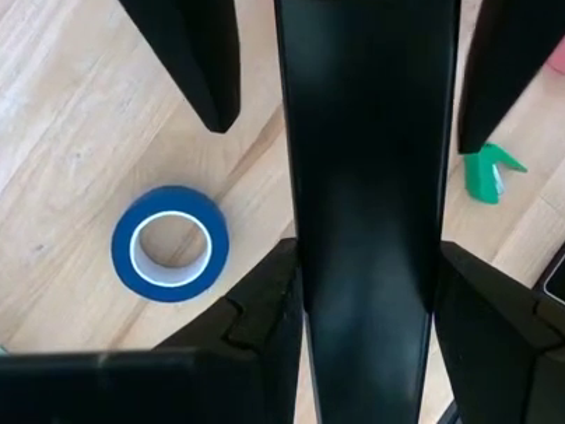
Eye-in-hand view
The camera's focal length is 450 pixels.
Prompt: How much should the end effector move right or left, up or down, and forward or back to get to the black stapler at (360, 130)? In centimetres, please. Reply in plain English.
Response: The black stapler at (360, 130) is 0.4 cm left, 3.6 cm up and 2.1 cm back.

